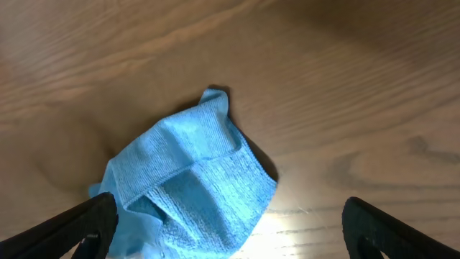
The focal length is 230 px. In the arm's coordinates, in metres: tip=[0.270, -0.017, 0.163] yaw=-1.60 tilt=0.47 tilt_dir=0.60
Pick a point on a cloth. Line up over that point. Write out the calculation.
Cloth: at (187, 180)
Going straight down, the gripper lands at: (272, 152)
Offset right in the image ~ -0.096 m
Offset up in the image ~ -0.037 m
Image right, in the arm's axes = (cos(yaw), sin(yaw)) = (cos(-1.60), sin(-1.60)) = (-0.029, -1.000)
Image up, in the arm's axes = (-sin(yaw), cos(yaw)) = (1.000, -0.029)
Move = offset right * image right + offset up * image up = -0.096 * (-0.029, -1.000) + (-0.037) * (1.000, -0.029) = (-0.034, 0.097) m
Target = tip + move = (0.270, -0.017) + (-0.034, 0.097) = (0.236, 0.080) m
Length of the move = sqrt((-0.034)**2 + 0.097**2) = 0.103 m
Already lined up (within 0.02 m)? 0.103 >= 0.02, so no
